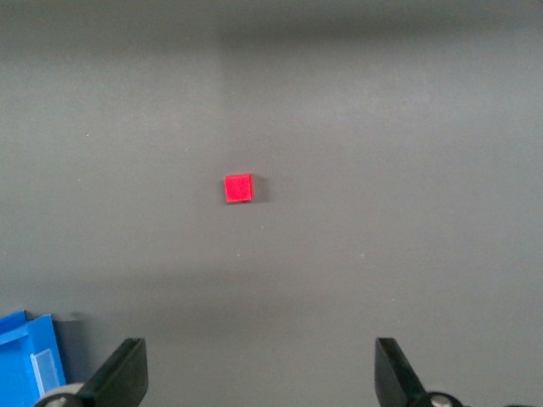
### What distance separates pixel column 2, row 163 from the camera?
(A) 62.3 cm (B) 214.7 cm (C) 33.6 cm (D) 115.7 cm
A

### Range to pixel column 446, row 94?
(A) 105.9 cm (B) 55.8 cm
B

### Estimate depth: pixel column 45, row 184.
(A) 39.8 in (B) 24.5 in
B

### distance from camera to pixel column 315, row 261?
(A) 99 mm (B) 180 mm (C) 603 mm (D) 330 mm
C

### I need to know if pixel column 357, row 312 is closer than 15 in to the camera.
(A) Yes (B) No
B

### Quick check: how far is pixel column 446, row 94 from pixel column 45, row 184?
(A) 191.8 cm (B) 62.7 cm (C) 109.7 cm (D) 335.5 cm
B

